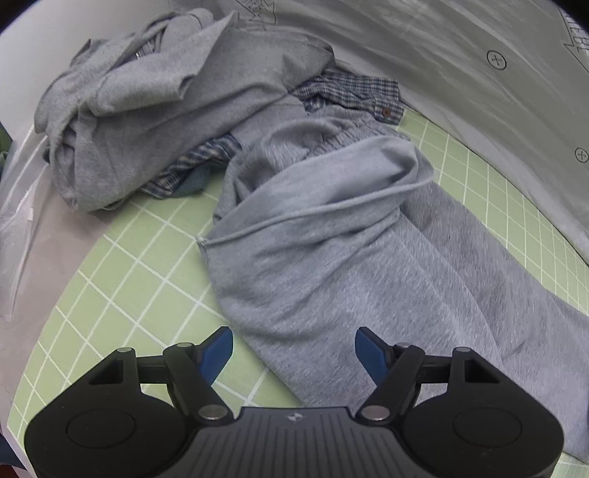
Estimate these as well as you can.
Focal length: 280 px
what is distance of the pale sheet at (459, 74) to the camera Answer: 255 millimeters
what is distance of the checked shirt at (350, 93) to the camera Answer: 305 millimeters
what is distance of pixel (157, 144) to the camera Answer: 214 millimeters
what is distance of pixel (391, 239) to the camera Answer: 210 millimeters
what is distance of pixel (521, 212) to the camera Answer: 296 millimeters
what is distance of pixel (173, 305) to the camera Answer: 215 millimeters
